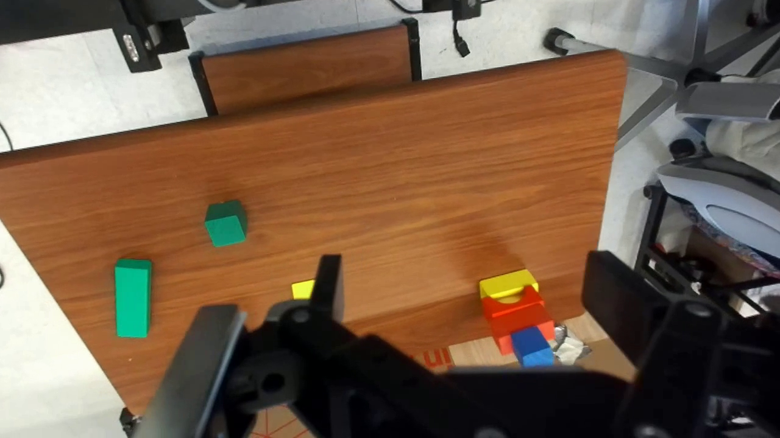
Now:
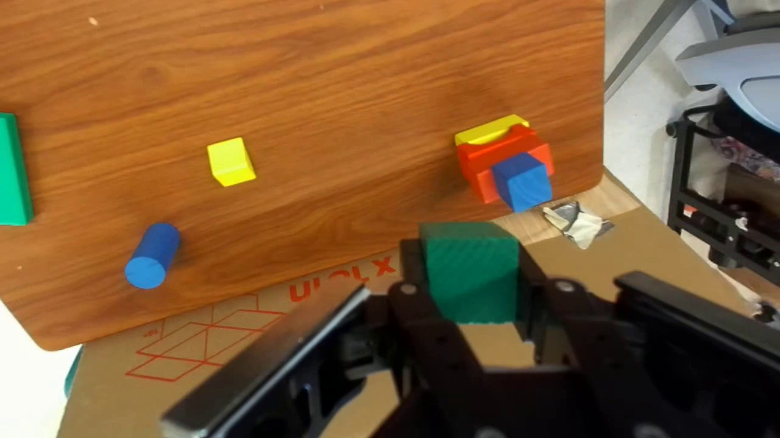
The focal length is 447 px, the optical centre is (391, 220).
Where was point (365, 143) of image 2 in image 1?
[410, 284]
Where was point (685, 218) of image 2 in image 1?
[649, 269]
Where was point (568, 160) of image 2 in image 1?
[562, 298]
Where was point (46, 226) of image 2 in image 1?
[156, 333]
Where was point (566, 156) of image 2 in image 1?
[561, 296]
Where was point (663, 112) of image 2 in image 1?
[642, 176]
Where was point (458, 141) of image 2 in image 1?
[482, 291]
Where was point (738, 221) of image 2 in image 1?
[693, 285]
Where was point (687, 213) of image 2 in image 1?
[651, 263]
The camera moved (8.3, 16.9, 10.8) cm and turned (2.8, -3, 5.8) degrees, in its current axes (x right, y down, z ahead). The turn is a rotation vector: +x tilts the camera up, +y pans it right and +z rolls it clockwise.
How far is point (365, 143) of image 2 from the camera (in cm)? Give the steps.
Same point in image 1: (410, 284)
Lens distortion: small
Without the rotation = (410, 284) rotated by (-2.8, 3, -5.8) degrees = (441, 303)
Parallax in y = 303 − 143 = 160 px
Pixels from centre = 303 − 220 = 83 px
Depth = (focal length × move down − pixels from centre × move ahead) ÷ parallax = (447 × 16.9 − 83 × 10.8) ÷ 160 = (7554.3 − 896.4) ÷ 160 = 6657.9 ÷ 160 = 41.6 cm
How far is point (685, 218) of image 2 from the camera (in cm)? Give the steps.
Same point in image 1: (649, 269)
Lens distortion: small
Without the rotation = (649, 269) rotated by (-2.8, 3, -5.8) degrees = (688, 265)
Parallax in y = 265 − 218 = 47 px
Pixels from centre = 265 − 220 = 45 px
Depth = (focal length × move down − pixels from centre × move ahead) ÷ parallax = (447 × 16.9 − 45 × 10.8) ÷ 47 = (7554.3 − 486) ÷ 47 = 7068.3 ÷ 47 = 150.4 cm
